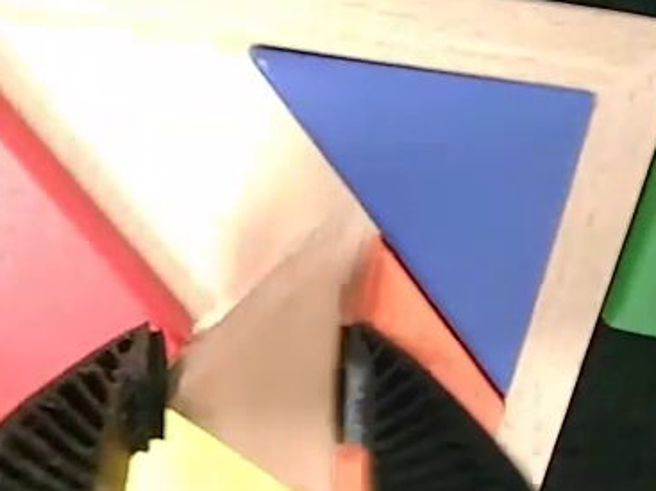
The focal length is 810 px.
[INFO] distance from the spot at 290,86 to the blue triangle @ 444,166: 0.026 m
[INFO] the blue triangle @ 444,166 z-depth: 0.125 m
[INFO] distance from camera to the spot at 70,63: 0.122 m
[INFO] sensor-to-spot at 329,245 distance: 0.127 m
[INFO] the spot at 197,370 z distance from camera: 0.123 m
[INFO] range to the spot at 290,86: 0.120 m
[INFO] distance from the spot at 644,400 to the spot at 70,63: 0.110 m
